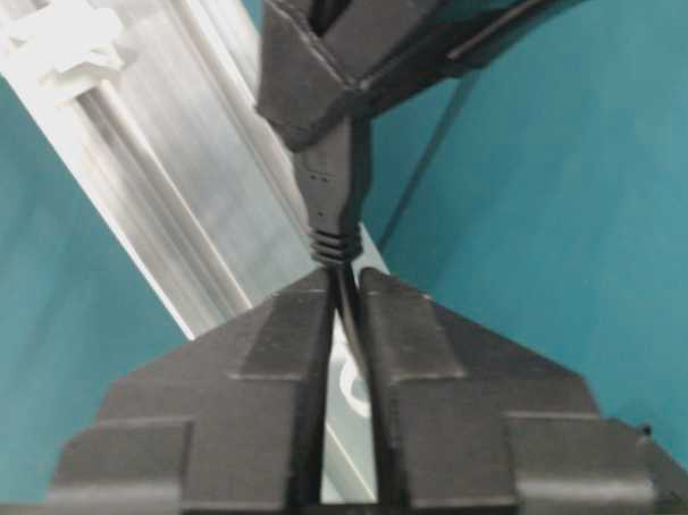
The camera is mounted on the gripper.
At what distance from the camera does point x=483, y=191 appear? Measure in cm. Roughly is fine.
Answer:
26 centimeters
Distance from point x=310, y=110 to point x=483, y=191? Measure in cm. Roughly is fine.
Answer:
13 centimeters
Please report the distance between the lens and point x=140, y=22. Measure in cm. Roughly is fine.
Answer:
18 centimeters
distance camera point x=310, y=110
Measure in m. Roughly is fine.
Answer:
0.15 meters
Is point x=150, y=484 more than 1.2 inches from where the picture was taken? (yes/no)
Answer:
Yes
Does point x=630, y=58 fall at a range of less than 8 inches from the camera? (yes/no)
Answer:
No
